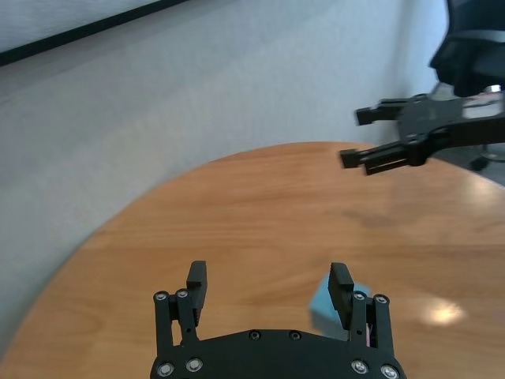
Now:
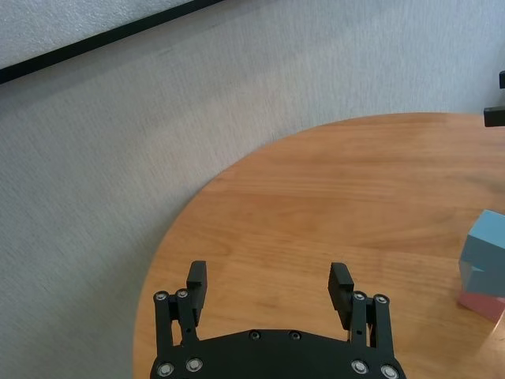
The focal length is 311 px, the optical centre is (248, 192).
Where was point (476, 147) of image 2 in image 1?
[352, 178]
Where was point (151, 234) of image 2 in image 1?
[19, 308]
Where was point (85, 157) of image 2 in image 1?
out of view
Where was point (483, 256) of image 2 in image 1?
[328, 326]
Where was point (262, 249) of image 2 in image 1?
[137, 318]
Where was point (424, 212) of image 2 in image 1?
[303, 255]
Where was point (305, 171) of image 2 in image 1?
[192, 216]
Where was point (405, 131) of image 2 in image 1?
[291, 163]
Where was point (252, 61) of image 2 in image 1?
[124, 101]
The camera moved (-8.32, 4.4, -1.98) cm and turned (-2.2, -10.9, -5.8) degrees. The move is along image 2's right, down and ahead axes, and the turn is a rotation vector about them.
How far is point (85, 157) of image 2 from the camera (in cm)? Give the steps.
Same point in image 1: out of view, so can't triangulate
Depth by eye ≈ 38.2 cm
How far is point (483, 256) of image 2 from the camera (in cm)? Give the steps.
Same point in image 1: (328, 326)
Lens distortion: small
With the camera's turn undone = (328, 326) rotated by (2.2, 10.9, 5.8) degrees = (379, 331)
Shift in x = 379 − 483 = -104 px
Pixels from centre = 379 − 248 = 131 px
Depth = (focal length × move right − pixels from centre × move ahead) / shift = (311 × (-8.32) − 131 × (-1.98)) / (-104) = (-2587.52 − (-259.38)) / (-104) = -2328.14 / (-104) = 22.4 cm
